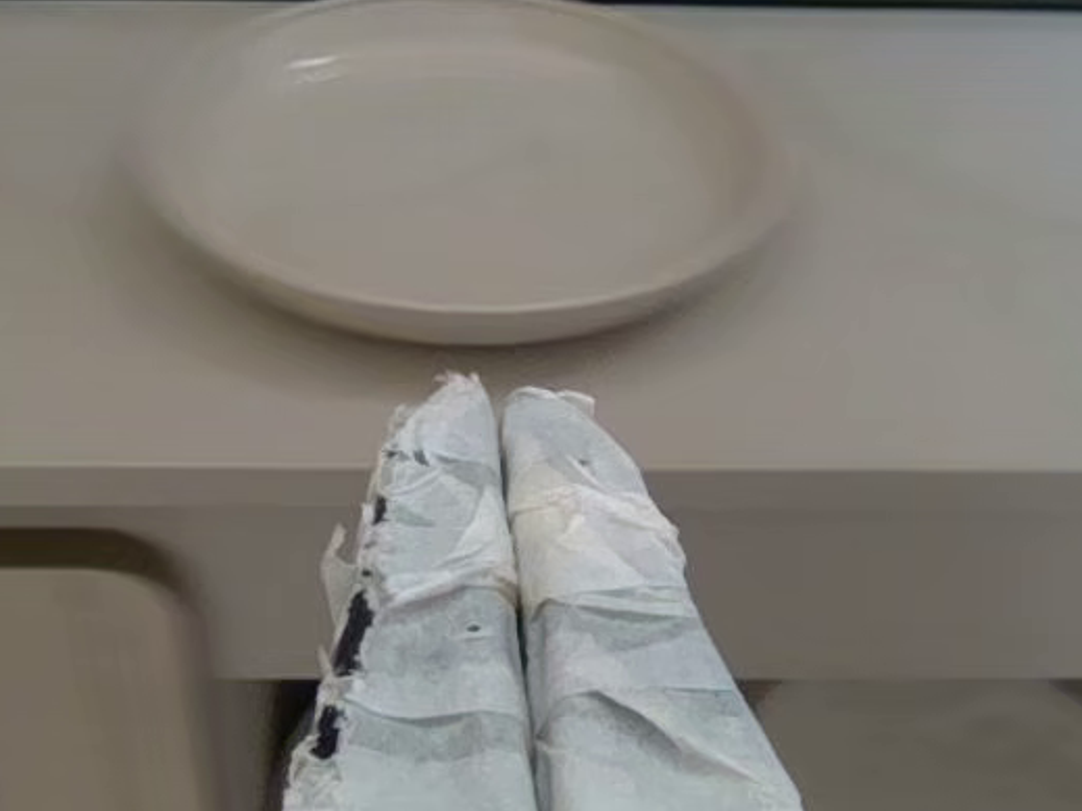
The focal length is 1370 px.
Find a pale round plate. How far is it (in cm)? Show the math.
Position in the image: (459, 163)
Endpoints: (136, 166), (784, 166)
Apparent size = 784 - 136 = 648 px
Real size ≈ 19.6 cm
Depth = focal length · real size / apparent size = 1370 · 19.6 / 648 = 41.4 cm
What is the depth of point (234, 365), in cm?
37.2
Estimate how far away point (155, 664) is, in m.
0.385
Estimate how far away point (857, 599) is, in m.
0.379
